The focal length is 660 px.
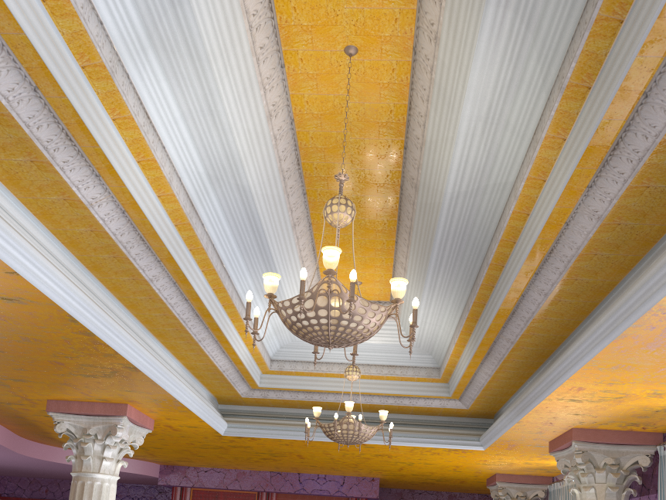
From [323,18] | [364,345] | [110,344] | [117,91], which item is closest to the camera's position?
[117,91]

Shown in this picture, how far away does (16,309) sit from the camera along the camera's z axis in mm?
5014

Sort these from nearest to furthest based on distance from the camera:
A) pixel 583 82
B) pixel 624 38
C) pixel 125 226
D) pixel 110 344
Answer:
pixel 624 38 < pixel 583 82 < pixel 125 226 < pixel 110 344

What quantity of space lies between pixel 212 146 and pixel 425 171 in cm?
171

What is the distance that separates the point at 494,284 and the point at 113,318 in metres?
3.42

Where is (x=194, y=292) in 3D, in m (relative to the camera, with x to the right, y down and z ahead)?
(-1.29, 0.39, 6.29)

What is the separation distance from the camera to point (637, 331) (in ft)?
15.1

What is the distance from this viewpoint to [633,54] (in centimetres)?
331

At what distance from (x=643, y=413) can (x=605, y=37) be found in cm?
464

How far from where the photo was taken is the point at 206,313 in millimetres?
6789

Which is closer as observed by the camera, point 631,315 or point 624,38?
point 624,38

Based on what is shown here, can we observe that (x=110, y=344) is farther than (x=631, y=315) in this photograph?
Yes

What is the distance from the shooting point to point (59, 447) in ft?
41.2

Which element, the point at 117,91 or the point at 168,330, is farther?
the point at 168,330

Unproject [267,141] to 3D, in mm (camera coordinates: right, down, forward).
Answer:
(-505, -800, 5509)

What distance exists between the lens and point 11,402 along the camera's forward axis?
8452 millimetres

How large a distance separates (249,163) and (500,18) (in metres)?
2.20

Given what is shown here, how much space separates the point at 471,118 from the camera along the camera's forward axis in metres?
4.71

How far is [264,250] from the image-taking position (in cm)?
669

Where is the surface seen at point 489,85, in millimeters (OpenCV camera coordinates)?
(945, -950, 4418)

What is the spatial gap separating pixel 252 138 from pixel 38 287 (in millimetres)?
1886

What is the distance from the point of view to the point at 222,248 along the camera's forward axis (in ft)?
21.0

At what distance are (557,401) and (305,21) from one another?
4171 mm
